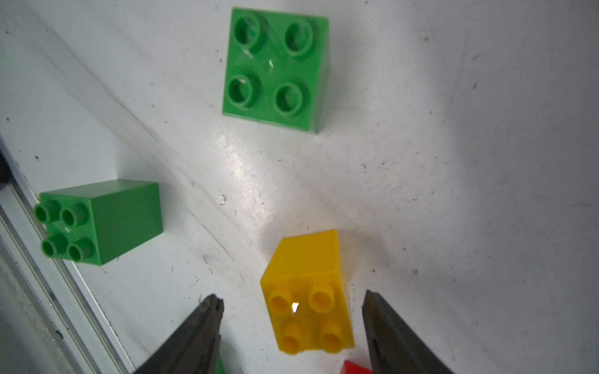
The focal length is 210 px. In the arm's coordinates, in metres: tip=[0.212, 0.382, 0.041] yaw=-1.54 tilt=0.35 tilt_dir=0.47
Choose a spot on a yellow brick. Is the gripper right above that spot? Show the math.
Yellow brick: at (308, 291)
Where the gripper would land: (293, 307)
Offset right in the image ≈ 0.008 m
Offset up in the image ≈ 0.017 m
Image right, in the arm's axes = (cos(yaw), sin(yaw)) = (cos(-1.54), sin(-1.54)) = (0.031, -1.000)
Image up, in the arm's axes = (-sin(yaw), cos(yaw)) = (1.000, 0.031)
Move = offset right * image right + offset up * image up = 0.008 * (0.031, -1.000) + 0.017 * (1.000, 0.031) = (0.017, -0.007) m
New position = tip + move = (0.212, 0.382) + (0.017, -0.007) = (0.229, 0.375) m
Distance to move = sqrt(0.017^2 + (-0.007)^2) = 0.018 m
Lined up (within 0.02 m)? 0.018 < 0.02, so yes
